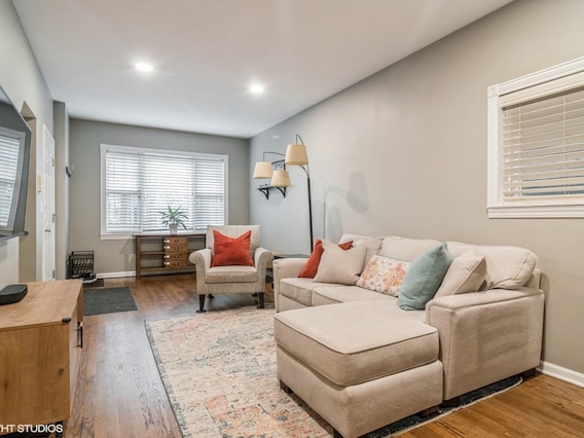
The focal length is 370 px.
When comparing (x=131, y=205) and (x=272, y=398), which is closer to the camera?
(x=272, y=398)

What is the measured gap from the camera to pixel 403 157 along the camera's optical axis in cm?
345

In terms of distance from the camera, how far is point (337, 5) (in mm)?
2602

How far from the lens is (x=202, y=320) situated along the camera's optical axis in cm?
366

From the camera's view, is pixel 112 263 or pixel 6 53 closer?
pixel 6 53

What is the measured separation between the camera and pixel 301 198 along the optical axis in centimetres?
528

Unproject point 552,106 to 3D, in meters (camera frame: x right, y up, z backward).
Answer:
(1.74, 0.75, -2.36)

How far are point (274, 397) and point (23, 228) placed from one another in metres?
2.04

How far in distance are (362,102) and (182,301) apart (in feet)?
10.3

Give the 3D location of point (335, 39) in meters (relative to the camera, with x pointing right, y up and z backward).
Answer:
(0.38, 1.53, -3.10)

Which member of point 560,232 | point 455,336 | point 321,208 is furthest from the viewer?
point 321,208

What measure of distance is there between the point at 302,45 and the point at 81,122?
4448mm

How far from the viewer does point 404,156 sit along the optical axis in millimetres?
3438

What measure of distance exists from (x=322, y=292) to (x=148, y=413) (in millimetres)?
1463

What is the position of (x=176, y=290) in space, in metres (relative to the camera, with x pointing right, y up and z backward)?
(-1.61, -1.00, -5.16)

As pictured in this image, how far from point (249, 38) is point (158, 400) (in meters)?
2.79

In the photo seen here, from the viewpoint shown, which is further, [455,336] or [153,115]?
[153,115]

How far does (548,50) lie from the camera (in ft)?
7.60

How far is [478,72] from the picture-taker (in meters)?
2.75

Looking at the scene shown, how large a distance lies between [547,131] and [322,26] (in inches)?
71.6

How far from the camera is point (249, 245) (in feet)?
14.9

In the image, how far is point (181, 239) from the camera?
20.7 ft

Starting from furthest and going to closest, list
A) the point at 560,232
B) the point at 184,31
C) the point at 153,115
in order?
the point at 153,115
the point at 184,31
the point at 560,232
